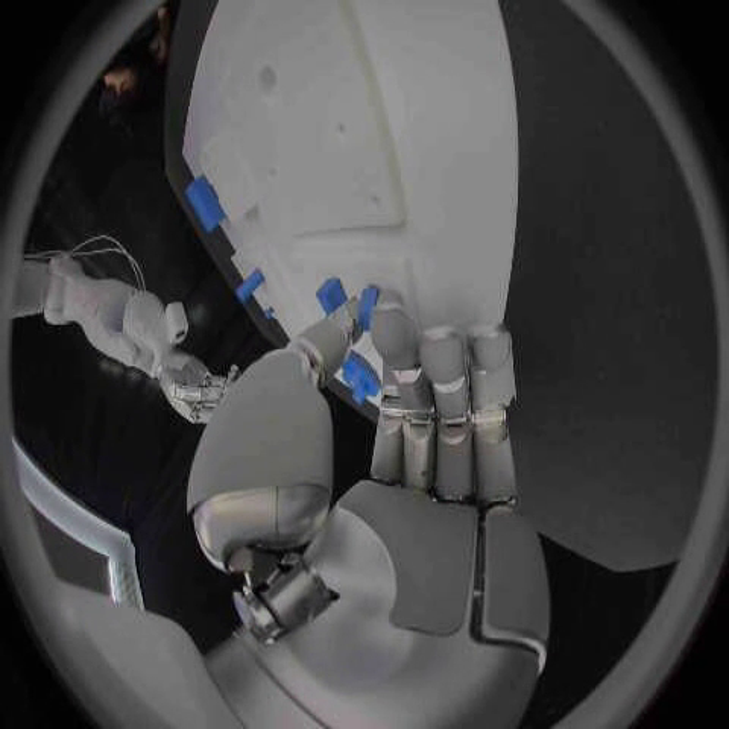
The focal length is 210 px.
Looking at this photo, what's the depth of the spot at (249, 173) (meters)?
Its depth is about 0.131 m.
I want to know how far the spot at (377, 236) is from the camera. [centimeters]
Looks like 10.8 cm.
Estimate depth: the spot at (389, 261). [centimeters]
Estimated at 10.6 cm.
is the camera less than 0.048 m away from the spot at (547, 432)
No
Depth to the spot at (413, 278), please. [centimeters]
It's 11.2 cm away.
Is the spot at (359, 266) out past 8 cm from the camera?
Yes
